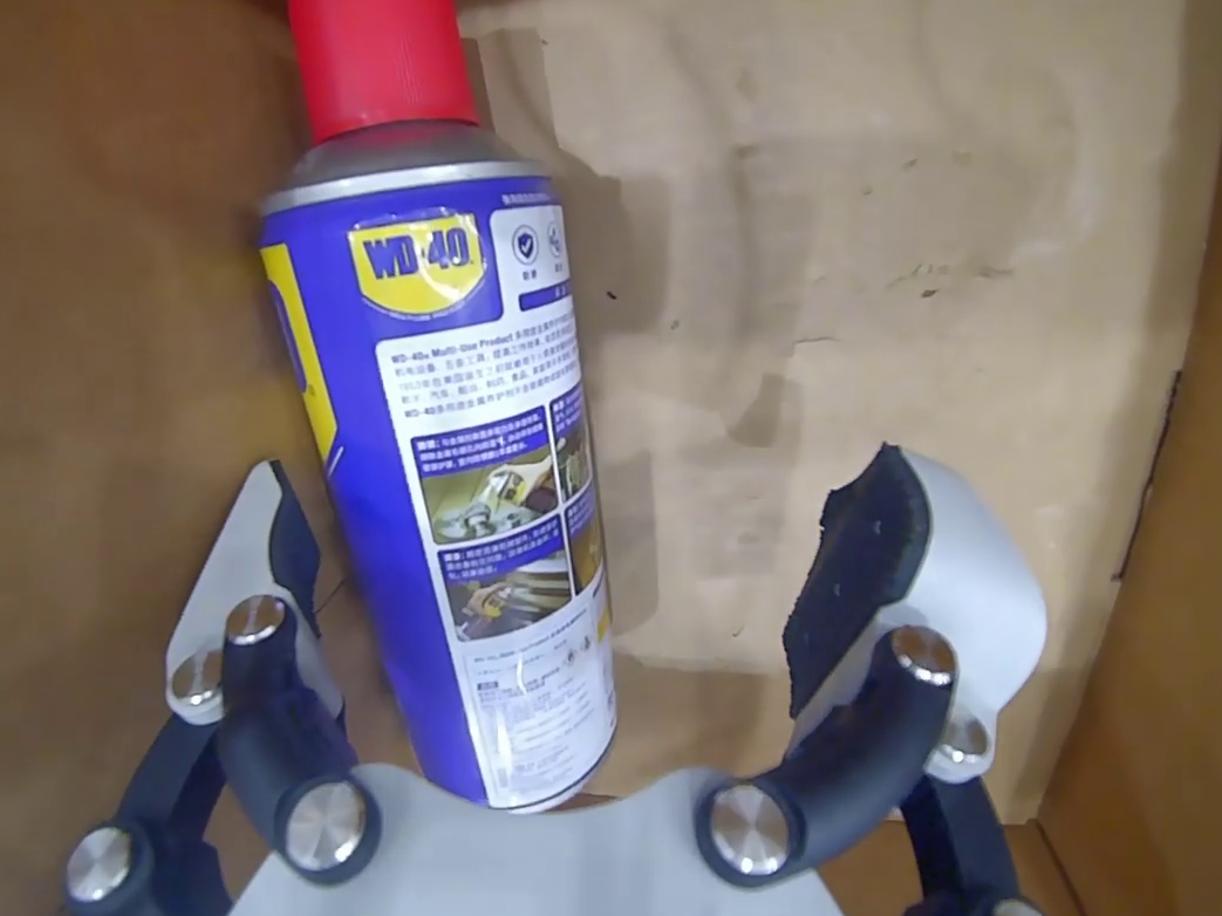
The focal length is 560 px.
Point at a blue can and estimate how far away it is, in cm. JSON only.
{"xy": [442, 429], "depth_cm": 10.5}
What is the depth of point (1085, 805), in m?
0.169
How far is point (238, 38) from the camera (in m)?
0.111
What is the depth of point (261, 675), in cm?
7.7
